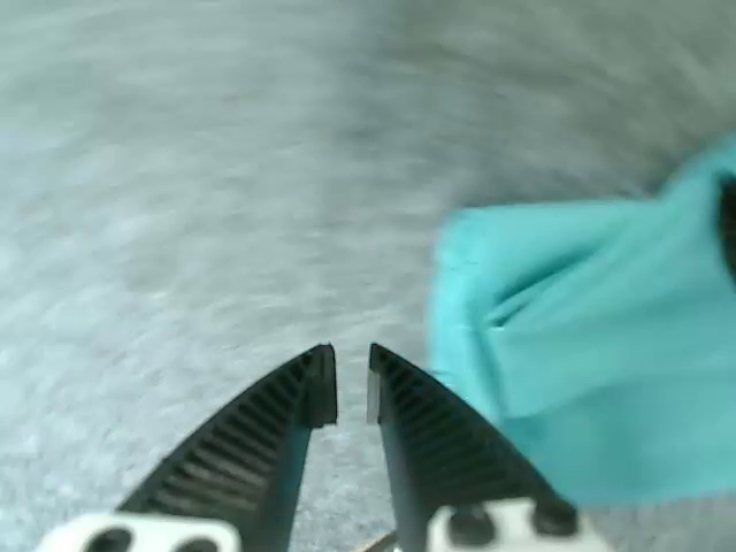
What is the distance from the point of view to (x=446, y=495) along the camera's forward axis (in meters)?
0.084

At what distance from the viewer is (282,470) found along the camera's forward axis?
9.4 cm

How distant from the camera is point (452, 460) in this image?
0.093m

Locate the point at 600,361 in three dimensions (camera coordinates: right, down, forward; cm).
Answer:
(8.7, 3.1, 19.2)

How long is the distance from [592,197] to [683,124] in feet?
0.109

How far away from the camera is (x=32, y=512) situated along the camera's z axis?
9.21 inches

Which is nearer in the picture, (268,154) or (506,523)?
(506,523)

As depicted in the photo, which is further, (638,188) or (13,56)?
(638,188)

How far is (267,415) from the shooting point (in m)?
0.104

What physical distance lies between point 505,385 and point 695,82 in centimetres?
11.4

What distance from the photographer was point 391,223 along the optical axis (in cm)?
17.3

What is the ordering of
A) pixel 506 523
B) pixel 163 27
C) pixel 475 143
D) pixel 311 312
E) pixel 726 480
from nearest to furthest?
pixel 506 523, pixel 163 27, pixel 475 143, pixel 311 312, pixel 726 480

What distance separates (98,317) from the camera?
18.5 cm

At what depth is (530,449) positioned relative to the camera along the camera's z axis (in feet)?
0.678

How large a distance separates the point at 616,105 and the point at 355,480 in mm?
180

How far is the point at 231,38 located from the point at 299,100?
0.94 inches

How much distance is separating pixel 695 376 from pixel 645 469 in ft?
0.158

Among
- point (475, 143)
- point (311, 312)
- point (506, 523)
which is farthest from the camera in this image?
point (311, 312)

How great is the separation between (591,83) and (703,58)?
1.30 inches

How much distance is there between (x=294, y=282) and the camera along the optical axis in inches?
7.17

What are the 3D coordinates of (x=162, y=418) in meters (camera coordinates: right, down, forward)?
(-0.082, 0.057, 0.210)

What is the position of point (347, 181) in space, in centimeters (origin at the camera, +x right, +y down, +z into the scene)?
(-0.6, -3.1, 16.5)

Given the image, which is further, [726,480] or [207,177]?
[726,480]
